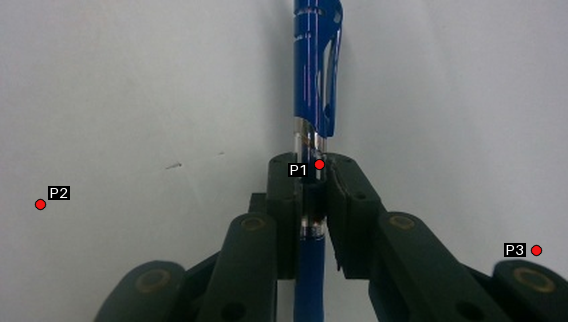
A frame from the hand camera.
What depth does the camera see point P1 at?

9.0 centimetres.

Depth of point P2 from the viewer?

10.9 centimetres.

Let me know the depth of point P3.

13.4 centimetres.

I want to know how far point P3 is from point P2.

21.2 centimetres.

